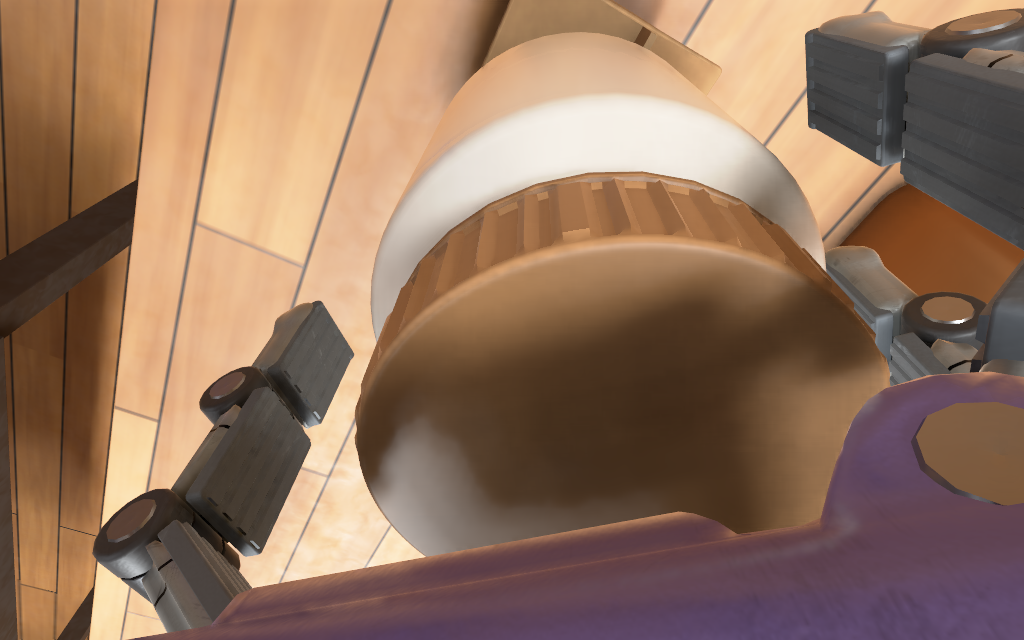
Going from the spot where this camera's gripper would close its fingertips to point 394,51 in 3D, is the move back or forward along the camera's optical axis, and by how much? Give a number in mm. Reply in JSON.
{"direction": "forward", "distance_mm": 178}

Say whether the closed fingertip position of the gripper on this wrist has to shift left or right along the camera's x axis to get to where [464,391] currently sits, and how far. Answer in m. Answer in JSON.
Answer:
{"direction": "left", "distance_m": 0.017}

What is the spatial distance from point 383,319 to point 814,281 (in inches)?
2.84

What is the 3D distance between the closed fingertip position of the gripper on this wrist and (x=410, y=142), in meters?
0.243

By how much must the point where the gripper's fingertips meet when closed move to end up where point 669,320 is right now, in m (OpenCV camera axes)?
(0.008, 0.014, -0.080)

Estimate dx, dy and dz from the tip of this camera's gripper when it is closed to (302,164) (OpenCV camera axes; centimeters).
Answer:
(-15.0, -8.9, 21.8)

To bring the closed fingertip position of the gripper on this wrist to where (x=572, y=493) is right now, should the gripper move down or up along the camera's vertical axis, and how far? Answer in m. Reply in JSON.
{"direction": "down", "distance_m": 0.041}

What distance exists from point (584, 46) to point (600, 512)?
10.3 centimetres

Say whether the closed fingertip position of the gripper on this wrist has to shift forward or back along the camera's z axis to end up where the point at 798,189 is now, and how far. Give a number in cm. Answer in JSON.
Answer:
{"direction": "back", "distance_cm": 5.4}

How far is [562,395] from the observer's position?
0.238 feet

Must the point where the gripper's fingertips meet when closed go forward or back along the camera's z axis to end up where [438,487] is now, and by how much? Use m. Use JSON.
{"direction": "back", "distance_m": 0.062}

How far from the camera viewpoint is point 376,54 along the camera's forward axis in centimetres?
32.5

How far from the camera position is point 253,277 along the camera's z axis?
41.4 cm

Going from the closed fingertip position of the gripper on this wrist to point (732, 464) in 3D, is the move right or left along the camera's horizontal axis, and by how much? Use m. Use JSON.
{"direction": "right", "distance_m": 0.021}

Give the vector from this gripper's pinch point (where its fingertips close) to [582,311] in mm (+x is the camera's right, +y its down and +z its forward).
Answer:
(-3, 13, -81)

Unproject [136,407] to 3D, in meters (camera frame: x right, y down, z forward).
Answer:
(-0.338, 0.079, 0.495)

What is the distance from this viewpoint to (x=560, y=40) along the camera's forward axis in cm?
13.9

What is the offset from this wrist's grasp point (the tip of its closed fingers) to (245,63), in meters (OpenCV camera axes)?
(-0.171, -0.140, 0.184)

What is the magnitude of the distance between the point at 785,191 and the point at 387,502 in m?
0.081

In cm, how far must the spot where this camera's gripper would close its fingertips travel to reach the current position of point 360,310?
31.1
